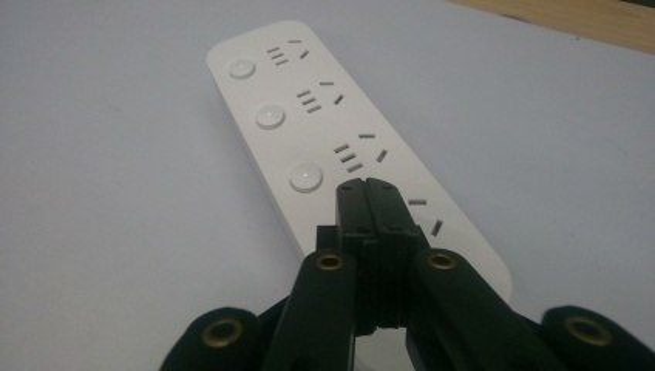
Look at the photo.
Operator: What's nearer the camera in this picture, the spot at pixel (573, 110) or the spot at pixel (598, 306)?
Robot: It looks like the spot at pixel (598, 306) is nearer.
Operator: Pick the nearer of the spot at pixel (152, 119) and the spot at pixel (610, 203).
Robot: The spot at pixel (610, 203) is closest.
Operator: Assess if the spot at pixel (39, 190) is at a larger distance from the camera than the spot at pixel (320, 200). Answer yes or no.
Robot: Yes.
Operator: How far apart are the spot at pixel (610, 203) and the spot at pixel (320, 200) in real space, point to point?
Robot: Straight line: 15.6 cm.
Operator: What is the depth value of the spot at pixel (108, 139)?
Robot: About 21.2 cm from the camera.
